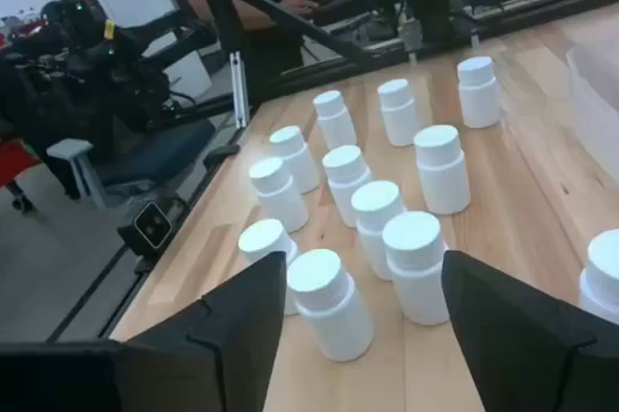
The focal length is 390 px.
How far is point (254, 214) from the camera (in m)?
0.452
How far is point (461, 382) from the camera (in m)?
0.224
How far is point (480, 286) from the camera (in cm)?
8.3
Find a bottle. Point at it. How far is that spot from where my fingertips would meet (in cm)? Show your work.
Where the fingertips would meet: pixel (365, 265), depth ≈ 10.9 cm
Bottle: pixel (333, 310), depth ≈ 23.3 cm
Ahead = object depth − fingertip depth = 23.3 − 10.9 = 12.4 cm
Right of the fingertips ≈ -0.7 cm
Down from the fingertips ≈ 4.8 cm
Total distance = √(ahead² + right² + down²) = √(12.4² + (-0.7)² + 4.8²) = 13.3 cm
